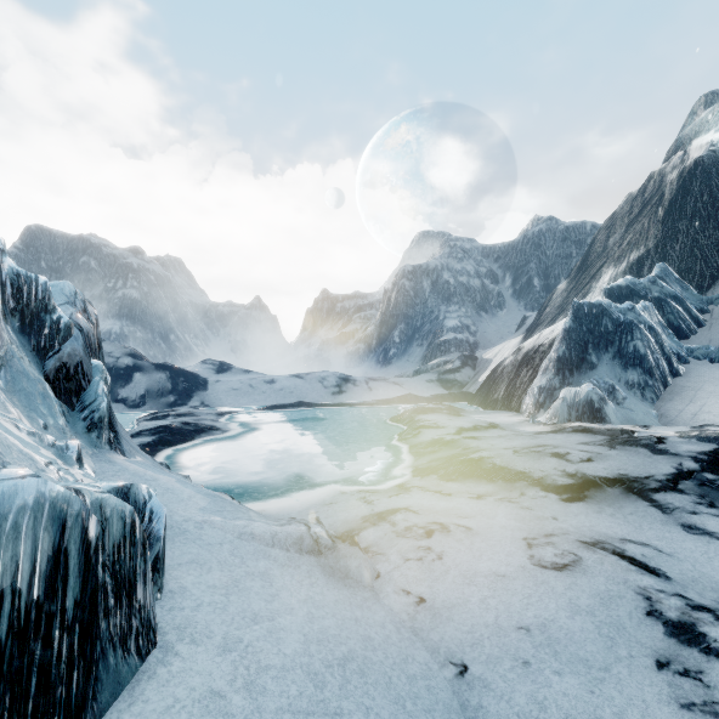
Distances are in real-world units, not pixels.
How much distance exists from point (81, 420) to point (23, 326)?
86.9 inches

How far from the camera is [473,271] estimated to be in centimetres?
7248

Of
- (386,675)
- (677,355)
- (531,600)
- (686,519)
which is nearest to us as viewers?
(386,675)

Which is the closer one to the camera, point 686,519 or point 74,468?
point 74,468

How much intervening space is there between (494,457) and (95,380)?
430 inches

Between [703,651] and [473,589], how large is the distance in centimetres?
251

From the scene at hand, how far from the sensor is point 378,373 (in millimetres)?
65018

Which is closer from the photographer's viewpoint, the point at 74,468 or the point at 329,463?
the point at 74,468

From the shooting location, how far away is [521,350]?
104ft

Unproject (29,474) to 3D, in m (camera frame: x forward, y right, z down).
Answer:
(1.95, -1.65, 0.58)

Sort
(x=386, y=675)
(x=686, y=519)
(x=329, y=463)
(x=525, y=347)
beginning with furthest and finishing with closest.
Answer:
(x=525, y=347) → (x=329, y=463) → (x=686, y=519) → (x=386, y=675)

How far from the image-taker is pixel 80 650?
2142 millimetres

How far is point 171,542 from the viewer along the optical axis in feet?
17.2

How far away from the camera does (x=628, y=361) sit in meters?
22.3

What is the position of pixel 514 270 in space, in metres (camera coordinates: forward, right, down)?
(73.90, 29.55, -16.92)

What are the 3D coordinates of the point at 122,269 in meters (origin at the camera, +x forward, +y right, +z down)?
(78.62, -47.60, -18.06)

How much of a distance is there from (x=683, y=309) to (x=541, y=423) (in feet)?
54.5

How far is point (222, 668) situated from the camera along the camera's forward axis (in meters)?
3.11

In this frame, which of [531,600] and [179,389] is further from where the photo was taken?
[179,389]

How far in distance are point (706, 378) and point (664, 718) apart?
23.9 metres

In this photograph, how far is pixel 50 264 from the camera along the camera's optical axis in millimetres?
75612

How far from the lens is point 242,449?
58.9ft

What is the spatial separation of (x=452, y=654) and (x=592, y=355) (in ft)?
77.6
